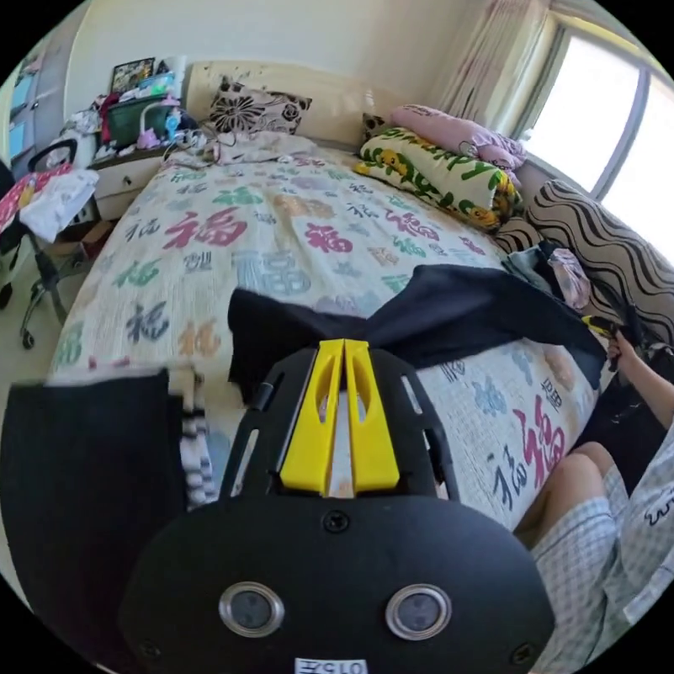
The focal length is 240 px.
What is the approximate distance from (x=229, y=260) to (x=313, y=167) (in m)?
0.921

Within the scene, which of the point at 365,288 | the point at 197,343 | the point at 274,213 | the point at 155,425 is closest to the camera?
the point at 155,425

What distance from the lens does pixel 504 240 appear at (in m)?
1.021

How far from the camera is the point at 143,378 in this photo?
0.181 m

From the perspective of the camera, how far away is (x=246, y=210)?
59.0 cm

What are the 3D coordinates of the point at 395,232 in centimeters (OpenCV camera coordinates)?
(18.5, -33.5, 70.3)

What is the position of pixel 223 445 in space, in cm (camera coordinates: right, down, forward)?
(-13.7, 13.0, 24.9)

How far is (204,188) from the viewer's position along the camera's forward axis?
66.0 cm

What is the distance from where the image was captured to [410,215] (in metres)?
0.857

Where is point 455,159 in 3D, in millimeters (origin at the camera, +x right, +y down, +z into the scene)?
(613, -927, 928)

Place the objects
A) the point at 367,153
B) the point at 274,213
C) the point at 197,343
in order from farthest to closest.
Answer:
the point at 367,153, the point at 274,213, the point at 197,343

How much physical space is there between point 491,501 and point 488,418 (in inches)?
5.78

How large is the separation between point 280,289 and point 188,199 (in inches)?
21.47

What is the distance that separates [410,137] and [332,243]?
1158 millimetres

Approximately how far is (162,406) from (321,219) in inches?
24.53

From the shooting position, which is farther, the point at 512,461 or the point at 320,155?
the point at 320,155

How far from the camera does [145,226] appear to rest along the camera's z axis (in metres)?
0.475

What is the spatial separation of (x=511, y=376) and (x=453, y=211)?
1010 mm

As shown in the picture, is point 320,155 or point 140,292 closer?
point 140,292

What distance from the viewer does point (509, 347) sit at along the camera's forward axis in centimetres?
49.1

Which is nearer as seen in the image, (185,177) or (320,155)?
(185,177)

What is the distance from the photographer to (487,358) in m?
0.446

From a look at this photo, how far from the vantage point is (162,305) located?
0.341 m
